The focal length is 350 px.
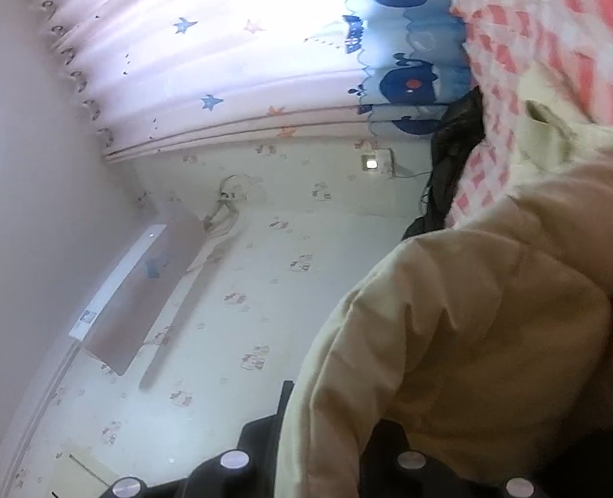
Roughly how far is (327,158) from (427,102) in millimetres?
585

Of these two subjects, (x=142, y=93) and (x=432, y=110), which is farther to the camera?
(x=142, y=93)

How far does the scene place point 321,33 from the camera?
1178 millimetres

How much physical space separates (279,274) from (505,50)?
1286 mm

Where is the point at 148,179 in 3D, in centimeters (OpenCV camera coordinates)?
(-105.4, -49.5, 218.5)

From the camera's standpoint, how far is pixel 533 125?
287 mm

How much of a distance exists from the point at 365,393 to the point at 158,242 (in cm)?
172.4

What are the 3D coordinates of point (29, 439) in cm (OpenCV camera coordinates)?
(-148.3, 90.1, 122.2)

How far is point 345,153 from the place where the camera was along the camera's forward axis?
160.4 cm

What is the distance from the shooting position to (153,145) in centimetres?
177.6

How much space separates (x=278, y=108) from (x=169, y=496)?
1.525 meters

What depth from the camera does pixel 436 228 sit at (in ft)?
3.926

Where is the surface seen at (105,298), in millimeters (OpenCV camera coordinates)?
(-915, 189, 1411)

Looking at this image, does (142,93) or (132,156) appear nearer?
(142,93)

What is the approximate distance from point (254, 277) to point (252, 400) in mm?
626

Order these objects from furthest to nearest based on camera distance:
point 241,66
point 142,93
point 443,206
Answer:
point 142,93, point 241,66, point 443,206

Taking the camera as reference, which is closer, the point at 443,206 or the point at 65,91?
the point at 443,206

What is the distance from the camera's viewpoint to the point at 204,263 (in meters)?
1.830

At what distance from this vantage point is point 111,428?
1192mm

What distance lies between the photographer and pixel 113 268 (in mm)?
2020

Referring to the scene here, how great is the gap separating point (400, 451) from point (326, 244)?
1.607 metres

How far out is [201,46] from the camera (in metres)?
1.345

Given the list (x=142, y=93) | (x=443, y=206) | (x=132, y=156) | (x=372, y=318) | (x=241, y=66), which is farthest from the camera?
(x=132, y=156)
